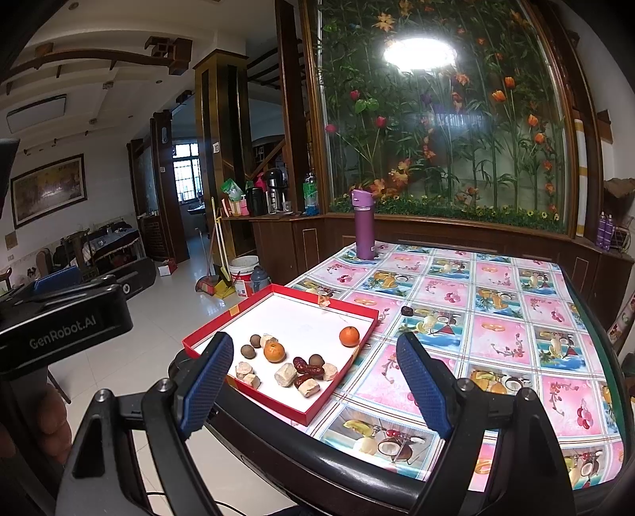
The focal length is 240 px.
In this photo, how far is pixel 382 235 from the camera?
1547mm

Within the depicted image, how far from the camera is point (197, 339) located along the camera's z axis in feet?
1.31

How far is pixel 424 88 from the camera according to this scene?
1.11 metres

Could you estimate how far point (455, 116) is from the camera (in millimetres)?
1086

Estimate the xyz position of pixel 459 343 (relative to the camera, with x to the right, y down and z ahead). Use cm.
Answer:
(25.5, 13.1, 35.9)

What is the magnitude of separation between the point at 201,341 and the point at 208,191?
2.21 m

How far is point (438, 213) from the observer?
4.565ft

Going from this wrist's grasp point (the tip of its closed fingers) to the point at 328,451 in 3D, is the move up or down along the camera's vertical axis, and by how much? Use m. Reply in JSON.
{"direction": "down", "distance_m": 0.164}

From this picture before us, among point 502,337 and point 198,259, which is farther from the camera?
point 198,259

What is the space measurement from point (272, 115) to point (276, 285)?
17.545 feet

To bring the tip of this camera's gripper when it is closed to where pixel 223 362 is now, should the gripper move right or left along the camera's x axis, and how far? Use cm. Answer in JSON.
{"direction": "left", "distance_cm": 4.2}

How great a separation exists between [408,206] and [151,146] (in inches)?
149.21

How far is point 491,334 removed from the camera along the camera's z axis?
0.36 meters

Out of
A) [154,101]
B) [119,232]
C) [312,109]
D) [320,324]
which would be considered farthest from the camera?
[119,232]

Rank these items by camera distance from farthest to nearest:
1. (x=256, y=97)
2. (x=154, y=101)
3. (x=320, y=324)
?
(x=256, y=97), (x=154, y=101), (x=320, y=324)

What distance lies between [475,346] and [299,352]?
306 mm

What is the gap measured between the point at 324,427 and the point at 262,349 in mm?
179

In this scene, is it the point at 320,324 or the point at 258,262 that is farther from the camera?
the point at 258,262

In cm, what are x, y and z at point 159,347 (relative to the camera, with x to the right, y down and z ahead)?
(-116.2, 59.1, 150.4)

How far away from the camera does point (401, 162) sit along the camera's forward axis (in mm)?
1392

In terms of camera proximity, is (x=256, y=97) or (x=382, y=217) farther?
(x=256, y=97)

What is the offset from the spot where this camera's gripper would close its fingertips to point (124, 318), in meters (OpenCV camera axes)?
(-0.079, -0.016, -0.053)

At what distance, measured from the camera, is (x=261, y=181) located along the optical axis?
2086 millimetres

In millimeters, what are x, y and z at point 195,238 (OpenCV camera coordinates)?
(-2336, -593, 4386)

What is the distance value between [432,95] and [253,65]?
288.0cm

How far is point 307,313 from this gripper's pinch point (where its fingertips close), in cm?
37.2

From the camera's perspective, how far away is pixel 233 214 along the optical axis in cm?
211.0
